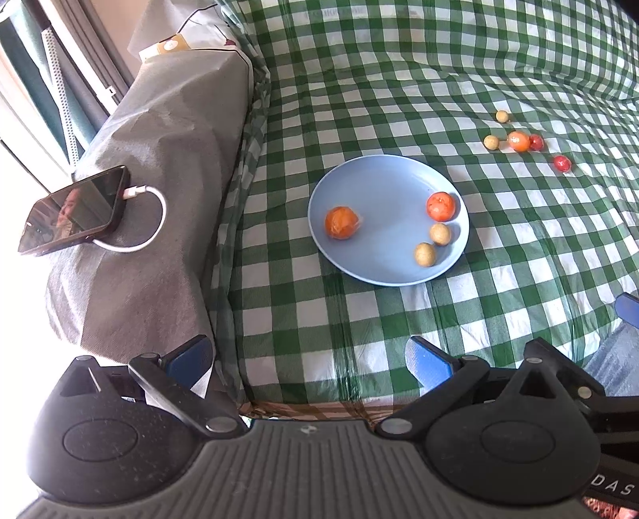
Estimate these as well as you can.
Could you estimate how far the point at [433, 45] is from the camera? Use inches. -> 18.9 inches.
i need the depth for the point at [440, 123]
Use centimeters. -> Maybe 43.4 centimeters.
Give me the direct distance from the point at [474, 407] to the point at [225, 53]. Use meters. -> That's roughly 0.544 meters.
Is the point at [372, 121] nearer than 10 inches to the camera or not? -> no
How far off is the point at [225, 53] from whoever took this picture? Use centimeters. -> Looks like 38.9 centimeters.
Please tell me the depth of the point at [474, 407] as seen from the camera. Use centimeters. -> It's roughly 6.1 centimeters from the lens.
